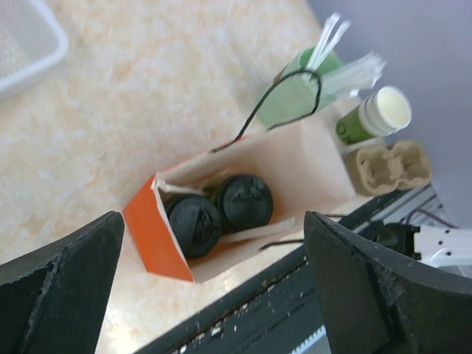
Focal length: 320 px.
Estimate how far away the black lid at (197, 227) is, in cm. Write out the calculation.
Actual span ≈ 8.4 cm
Edge pixels: (184, 194), (207, 253)
Apparent span = √((207 − 184)² + (253 − 194)²) = 63 px
Distance from the camera = focal length × actual span ÷ apparent span = 320 × 8.4 ÷ 63 = 42.7 cm
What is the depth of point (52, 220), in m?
0.492
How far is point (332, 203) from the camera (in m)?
0.392
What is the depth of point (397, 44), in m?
0.756
